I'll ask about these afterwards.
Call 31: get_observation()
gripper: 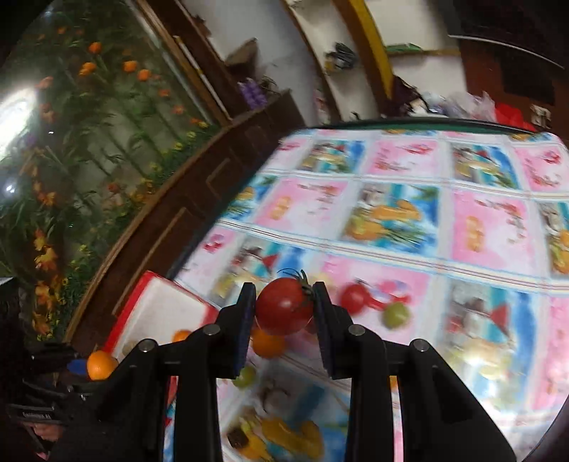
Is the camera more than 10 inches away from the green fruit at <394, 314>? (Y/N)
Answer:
N
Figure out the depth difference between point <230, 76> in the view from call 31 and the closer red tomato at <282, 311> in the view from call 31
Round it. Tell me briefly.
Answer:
Looks like 39 inches.
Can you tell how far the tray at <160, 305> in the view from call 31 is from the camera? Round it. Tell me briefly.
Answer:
Somewhere near 12 inches.
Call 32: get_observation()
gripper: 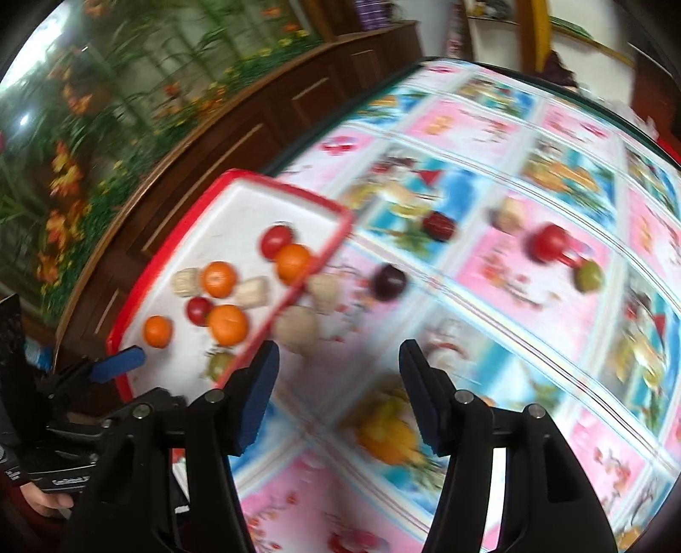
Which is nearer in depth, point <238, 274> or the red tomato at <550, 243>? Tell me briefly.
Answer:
Going with the red tomato at <550, 243>.
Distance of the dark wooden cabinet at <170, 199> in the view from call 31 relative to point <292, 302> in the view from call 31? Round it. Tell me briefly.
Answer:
41 inches or so.
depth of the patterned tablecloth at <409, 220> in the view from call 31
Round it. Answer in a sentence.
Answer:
The camera is 9 inches from the patterned tablecloth at <409, 220> in the view from call 31.
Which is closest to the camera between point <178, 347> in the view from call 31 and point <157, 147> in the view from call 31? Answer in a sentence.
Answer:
Point <178, 347> in the view from call 31 is closer to the camera.
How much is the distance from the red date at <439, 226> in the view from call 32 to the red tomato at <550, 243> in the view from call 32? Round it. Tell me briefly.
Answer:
That's roughly 4 inches.
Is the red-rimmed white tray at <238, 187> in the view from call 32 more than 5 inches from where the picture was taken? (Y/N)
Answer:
Y
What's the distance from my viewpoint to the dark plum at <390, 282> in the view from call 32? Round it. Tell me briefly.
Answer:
I'd estimate 7 inches.
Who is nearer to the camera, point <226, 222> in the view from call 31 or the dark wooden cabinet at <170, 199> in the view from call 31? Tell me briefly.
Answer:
Point <226, 222> in the view from call 31 is in front.
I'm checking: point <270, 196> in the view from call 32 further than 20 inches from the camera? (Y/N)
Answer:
N
